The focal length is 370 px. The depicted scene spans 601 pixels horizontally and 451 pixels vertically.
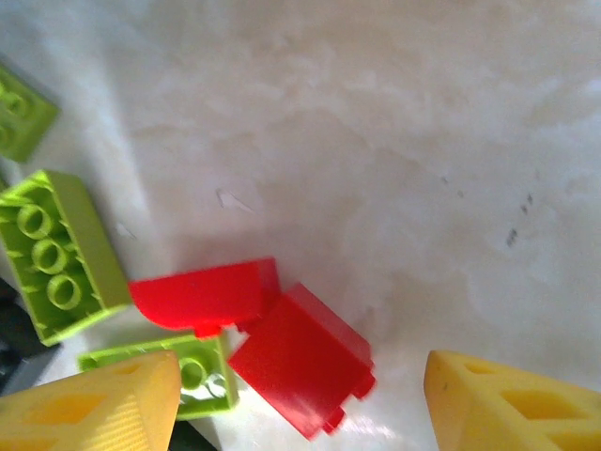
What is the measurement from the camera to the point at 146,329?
16.3 cm

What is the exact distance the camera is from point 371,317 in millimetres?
148

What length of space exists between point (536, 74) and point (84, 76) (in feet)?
0.64

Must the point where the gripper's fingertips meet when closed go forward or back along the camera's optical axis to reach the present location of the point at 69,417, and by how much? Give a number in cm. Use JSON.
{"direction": "back", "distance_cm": 2.2}

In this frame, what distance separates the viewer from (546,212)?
138 mm

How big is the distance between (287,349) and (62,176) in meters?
0.12

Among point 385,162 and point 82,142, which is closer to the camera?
point 385,162

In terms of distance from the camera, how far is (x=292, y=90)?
0.511ft

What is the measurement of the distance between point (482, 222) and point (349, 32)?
0.09 m

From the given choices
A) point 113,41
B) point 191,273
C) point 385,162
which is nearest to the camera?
point 191,273

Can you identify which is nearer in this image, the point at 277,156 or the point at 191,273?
the point at 191,273

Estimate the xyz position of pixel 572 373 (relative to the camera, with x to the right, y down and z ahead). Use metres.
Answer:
(0.100, 0.053, 0.135)

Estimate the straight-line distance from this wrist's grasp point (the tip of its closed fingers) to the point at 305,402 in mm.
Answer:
33

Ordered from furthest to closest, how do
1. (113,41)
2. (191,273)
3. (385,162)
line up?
(113,41), (385,162), (191,273)

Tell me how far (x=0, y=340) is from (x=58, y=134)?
9.4 centimetres

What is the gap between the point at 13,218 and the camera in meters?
0.15

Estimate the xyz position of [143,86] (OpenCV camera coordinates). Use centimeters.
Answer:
(-7.2, -6.5, 16.7)

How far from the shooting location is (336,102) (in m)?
0.15

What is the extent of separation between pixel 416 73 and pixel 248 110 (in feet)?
0.23

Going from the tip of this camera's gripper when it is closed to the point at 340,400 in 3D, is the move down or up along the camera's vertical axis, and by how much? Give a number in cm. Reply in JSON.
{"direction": "down", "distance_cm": 1.9}

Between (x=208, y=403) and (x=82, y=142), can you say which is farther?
(x=82, y=142)

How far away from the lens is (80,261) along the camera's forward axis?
144 mm

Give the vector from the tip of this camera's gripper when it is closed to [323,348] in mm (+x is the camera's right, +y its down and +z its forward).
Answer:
(7, 3, 26)

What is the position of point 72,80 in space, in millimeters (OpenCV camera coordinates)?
(-108, -71, 173)

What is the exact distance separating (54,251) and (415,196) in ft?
0.49

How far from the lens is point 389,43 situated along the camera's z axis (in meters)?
0.15

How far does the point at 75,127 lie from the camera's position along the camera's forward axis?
0.17m
